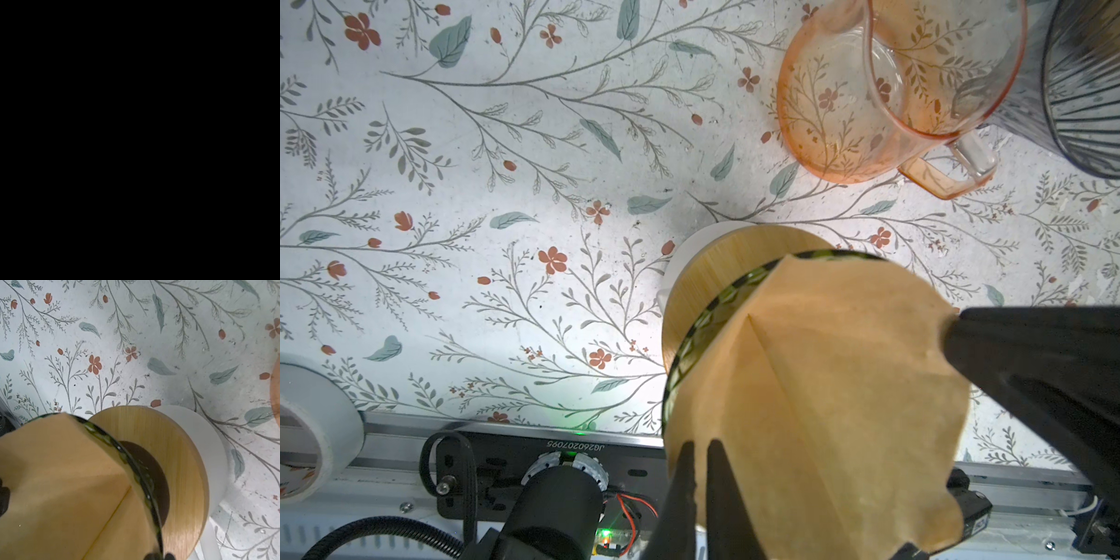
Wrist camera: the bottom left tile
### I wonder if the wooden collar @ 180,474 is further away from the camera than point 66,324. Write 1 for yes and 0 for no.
0

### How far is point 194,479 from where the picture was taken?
0.141 m

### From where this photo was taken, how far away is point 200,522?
0.141 m

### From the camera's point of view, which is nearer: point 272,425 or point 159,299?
Point 272,425

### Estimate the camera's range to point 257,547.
0.216 m

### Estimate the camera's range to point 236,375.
0.217 m

